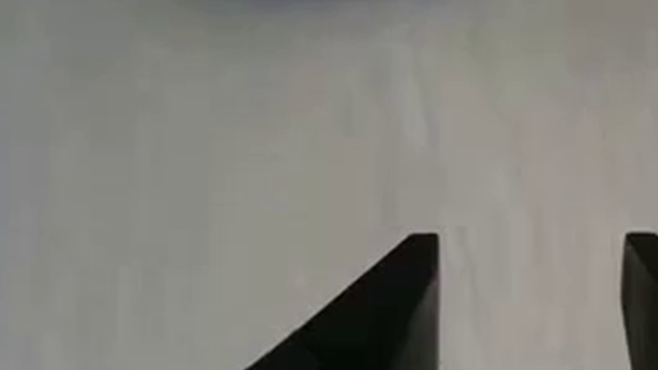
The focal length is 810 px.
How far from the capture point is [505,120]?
0.737 feet

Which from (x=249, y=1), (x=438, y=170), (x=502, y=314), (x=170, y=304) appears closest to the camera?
(x=502, y=314)

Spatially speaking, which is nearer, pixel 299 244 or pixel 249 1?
pixel 299 244

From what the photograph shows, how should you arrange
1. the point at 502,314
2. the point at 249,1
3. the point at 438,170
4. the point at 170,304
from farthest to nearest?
the point at 249,1
the point at 170,304
the point at 438,170
the point at 502,314

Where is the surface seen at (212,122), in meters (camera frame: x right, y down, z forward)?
(-0.038, -0.021, 0.280)

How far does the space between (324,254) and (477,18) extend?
0.09 metres

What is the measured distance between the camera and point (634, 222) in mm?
196

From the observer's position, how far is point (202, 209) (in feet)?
0.88

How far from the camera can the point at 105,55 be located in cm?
32.0

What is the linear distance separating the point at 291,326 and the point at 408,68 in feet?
0.28

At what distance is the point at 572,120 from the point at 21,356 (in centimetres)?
19.4

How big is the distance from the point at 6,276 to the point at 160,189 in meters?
0.07

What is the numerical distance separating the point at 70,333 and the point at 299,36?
12.1cm

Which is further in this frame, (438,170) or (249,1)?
(249,1)

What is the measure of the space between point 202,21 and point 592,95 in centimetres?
15.1

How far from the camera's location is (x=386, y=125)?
244mm

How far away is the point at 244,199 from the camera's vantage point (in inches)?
10.30

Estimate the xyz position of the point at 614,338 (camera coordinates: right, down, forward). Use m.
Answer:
(0.069, 0.037, 0.190)

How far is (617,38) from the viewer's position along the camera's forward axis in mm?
216

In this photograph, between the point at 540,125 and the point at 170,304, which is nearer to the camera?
the point at 540,125

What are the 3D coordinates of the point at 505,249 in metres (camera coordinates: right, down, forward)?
(0.047, 0.017, 0.212)

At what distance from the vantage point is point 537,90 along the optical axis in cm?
22.3

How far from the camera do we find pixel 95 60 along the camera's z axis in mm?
321
